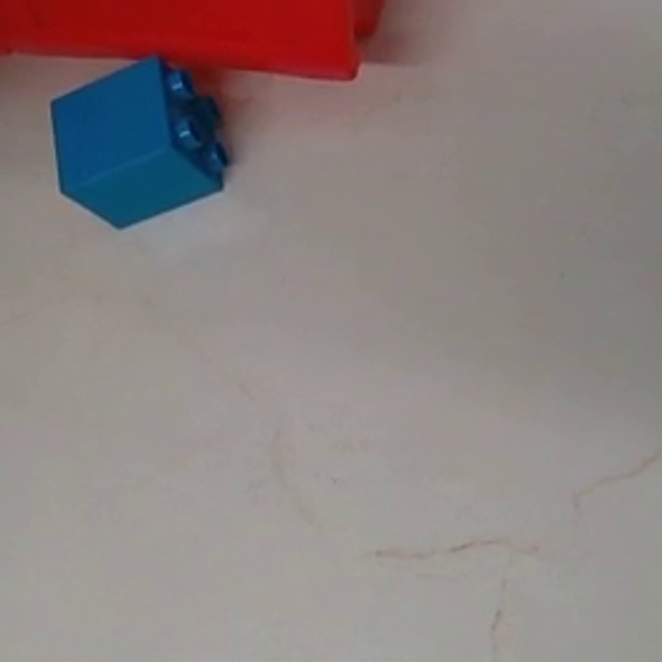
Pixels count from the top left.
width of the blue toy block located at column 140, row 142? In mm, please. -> Approx. 50 millimetres
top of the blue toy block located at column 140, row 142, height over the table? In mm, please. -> Approx. 32 millimetres
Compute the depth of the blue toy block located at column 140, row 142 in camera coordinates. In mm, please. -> Approx. 282 millimetres
